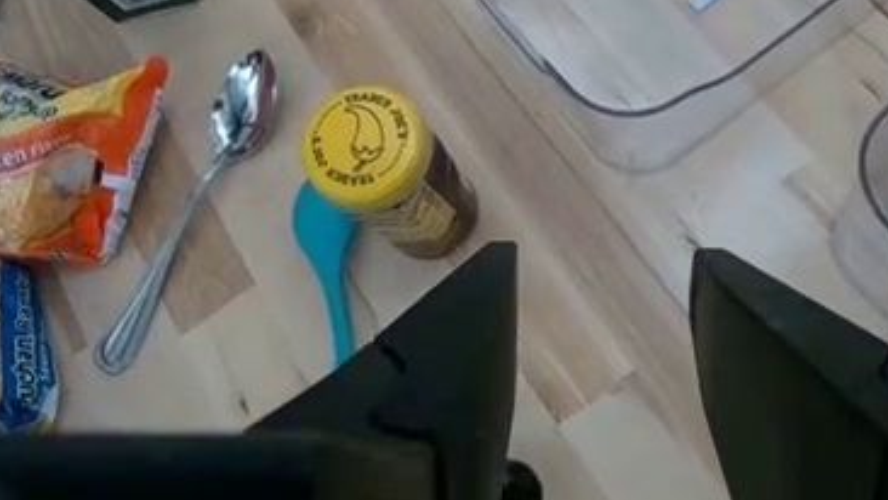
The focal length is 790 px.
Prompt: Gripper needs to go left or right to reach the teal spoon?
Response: left

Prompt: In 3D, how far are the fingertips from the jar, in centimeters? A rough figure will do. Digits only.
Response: 20

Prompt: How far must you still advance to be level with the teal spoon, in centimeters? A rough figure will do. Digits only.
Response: 26

